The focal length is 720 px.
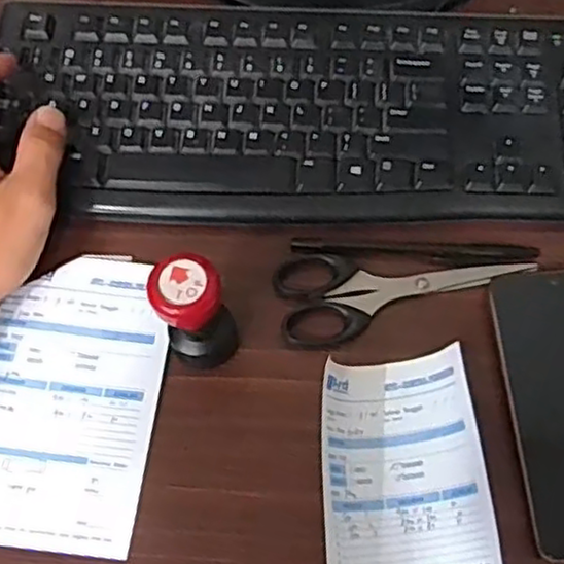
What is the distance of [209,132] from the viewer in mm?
454

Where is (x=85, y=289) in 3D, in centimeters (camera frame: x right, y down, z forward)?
(-11.2, 0.5, 42.6)

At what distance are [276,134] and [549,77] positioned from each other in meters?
0.18

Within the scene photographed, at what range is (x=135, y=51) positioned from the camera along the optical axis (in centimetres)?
48.1

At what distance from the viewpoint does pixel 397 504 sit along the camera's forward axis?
0.37 m

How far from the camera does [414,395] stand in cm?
39.3

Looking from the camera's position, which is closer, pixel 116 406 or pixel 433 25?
pixel 116 406

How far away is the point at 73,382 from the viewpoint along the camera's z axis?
0.41 m

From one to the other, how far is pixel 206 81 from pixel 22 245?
15.6 cm

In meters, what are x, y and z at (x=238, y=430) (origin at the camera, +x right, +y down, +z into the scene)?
(-0.024, 0.082, 0.393)

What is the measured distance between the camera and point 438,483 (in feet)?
1.21

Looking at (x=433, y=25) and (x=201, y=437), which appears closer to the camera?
(x=201, y=437)

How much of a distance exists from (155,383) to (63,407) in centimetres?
5.1

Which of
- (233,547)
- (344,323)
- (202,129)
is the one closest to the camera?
(233,547)

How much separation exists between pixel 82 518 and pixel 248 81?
279mm

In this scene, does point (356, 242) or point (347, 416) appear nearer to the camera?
point (347, 416)

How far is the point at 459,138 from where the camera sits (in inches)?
17.48

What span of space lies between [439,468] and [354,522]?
0.179 feet

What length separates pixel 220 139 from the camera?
1.480 feet

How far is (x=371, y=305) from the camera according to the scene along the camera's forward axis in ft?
1.35

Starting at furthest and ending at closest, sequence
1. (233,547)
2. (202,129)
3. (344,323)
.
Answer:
(202,129), (344,323), (233,547)

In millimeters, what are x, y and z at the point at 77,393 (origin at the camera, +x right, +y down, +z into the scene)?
(-112, 62, 403)

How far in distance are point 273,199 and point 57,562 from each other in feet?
0.77
